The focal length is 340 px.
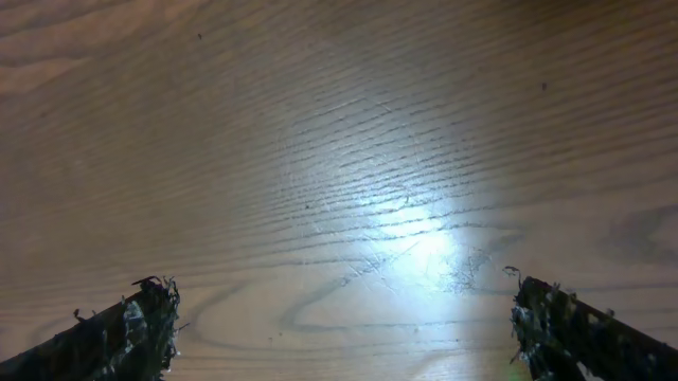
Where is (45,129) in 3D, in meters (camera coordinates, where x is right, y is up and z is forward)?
(-0.200, 0.041, 0.234)

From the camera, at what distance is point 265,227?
0.237 m

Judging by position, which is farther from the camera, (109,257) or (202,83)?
(109,257)

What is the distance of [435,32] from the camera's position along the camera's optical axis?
6.50 inches

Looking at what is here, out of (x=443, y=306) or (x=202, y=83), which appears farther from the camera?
(x=443, y=306)

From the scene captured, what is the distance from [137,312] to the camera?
0.080 metres

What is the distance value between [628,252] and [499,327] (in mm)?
91

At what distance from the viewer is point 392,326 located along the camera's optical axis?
10.09 inches

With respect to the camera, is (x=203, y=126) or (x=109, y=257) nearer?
(x=203, y=126)

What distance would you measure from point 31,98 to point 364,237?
23.8cm

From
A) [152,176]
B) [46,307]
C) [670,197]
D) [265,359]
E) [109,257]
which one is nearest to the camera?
[670,197]

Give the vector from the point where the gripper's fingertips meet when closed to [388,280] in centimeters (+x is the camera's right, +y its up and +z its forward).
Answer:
(3.6, -2.9, 14.3)

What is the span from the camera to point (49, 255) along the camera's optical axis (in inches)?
11.50

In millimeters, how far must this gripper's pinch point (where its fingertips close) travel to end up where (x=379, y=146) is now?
120

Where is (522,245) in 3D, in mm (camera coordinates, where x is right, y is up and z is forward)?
(113, -34, 207)

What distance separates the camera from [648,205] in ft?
0.600

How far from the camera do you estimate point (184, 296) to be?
284 mm

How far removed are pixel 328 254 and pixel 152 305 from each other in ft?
0.516

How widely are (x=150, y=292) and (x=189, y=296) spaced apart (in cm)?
22.0

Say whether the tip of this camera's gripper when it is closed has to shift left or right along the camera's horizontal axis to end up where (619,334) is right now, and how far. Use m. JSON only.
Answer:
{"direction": "right", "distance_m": 0.052}

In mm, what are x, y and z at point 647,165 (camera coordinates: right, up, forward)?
(159, 12, 174)

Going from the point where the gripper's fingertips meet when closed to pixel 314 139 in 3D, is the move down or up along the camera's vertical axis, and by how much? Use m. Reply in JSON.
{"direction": "up", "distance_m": 0.064}

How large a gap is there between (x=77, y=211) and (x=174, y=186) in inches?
3.70

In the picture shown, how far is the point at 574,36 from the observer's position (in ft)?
0.510

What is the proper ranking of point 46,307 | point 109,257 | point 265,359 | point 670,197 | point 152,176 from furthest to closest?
point 46,307 → point 265,359 → point 109,257 → point 152,176 → point 670,197

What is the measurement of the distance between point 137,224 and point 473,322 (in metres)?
0.256

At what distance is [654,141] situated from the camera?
0.553 feet
